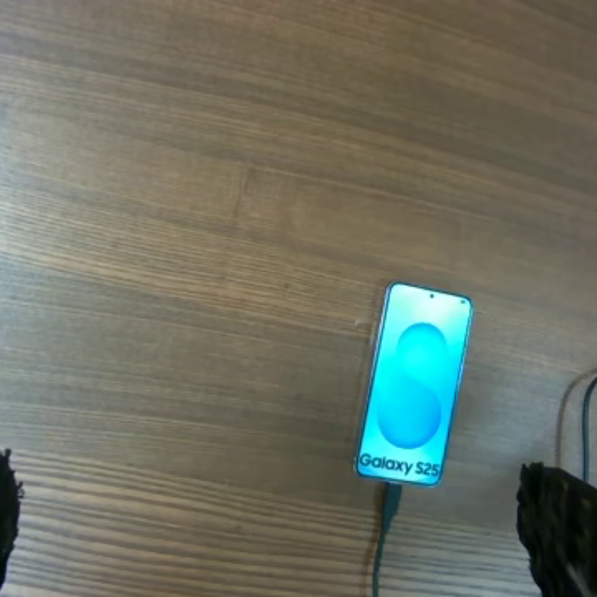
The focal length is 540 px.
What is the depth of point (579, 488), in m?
0.083
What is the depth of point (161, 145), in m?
0.372
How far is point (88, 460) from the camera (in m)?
0.362
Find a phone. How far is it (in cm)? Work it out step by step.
Position in the image: (423, 325)
Edges: (396, 480), (431, 288)
Size in pixels = sqrt((431 - 396)^2 + (480 - 288)^2) = 195 px
Real size: about 14.5 cm
Depth = focal length * real size / size in pixels = 540 * 14.5 / 195 = 40.2 cm
